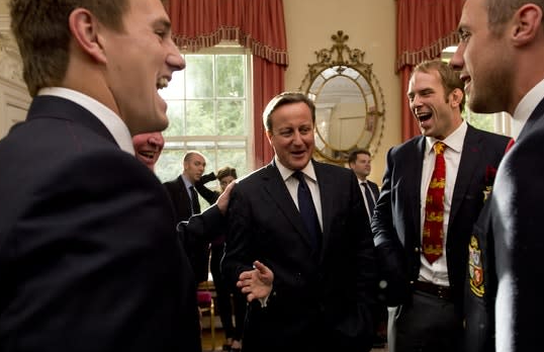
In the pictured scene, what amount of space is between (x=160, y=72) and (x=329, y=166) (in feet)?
4.05

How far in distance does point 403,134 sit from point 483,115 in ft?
4.08

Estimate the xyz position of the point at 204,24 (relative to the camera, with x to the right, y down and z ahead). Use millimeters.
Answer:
(-706, -1590, 5430)

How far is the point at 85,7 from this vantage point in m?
0.92

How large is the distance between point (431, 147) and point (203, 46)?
3766 millimetres

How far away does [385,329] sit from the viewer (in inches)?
192

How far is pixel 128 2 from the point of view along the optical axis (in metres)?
0.97

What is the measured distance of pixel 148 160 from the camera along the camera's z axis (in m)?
1.81

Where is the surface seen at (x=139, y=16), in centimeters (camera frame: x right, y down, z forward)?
(-25, -30, 98)

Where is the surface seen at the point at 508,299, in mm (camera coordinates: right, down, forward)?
(374, 196, 807)

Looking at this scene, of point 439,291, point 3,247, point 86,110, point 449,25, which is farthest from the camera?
point 449,25

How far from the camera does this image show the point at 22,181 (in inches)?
28.0

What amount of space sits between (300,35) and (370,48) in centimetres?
79

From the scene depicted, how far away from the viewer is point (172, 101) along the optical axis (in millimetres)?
5773

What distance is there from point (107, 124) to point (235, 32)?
4.77 meters

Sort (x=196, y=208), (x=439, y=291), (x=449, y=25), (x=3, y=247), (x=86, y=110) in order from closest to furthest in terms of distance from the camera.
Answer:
(x=3, y=247) → (x=86, y=110) → (x=439, y=291) → (x=196, y=208) → (x=449, y=25)

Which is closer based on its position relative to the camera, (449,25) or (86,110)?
(86,110)

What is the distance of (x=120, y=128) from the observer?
925 mm

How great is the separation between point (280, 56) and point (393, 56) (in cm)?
128

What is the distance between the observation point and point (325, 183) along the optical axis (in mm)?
2055

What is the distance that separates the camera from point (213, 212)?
83.1 inches

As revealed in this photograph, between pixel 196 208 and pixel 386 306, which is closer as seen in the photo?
pixel 386 306

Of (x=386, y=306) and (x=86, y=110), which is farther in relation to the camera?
(x=386, y=306)
